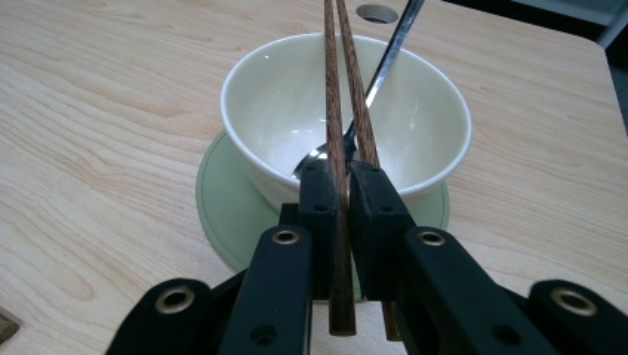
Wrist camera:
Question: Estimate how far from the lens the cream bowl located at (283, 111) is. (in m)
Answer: 0.204 m.

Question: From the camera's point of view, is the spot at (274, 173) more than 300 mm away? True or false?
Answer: False.

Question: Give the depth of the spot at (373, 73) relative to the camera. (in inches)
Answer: 7.9 in.

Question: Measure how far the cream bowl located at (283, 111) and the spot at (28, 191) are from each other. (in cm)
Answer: 16.0 cm.

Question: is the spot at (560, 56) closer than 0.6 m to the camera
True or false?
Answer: True.

